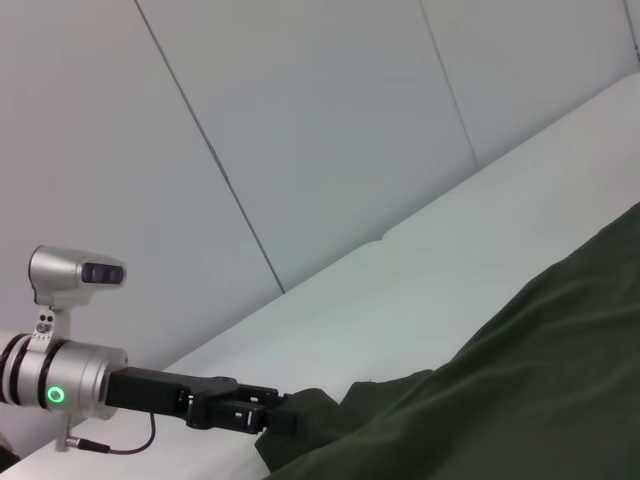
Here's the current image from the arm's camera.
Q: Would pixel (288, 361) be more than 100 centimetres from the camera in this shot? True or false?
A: False
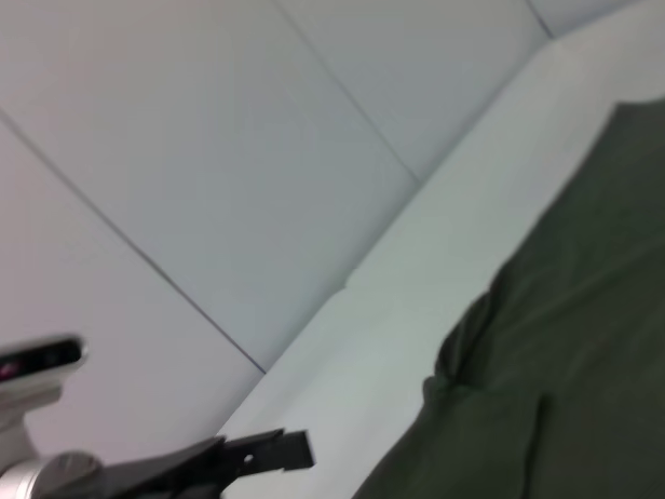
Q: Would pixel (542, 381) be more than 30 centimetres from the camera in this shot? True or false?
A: True
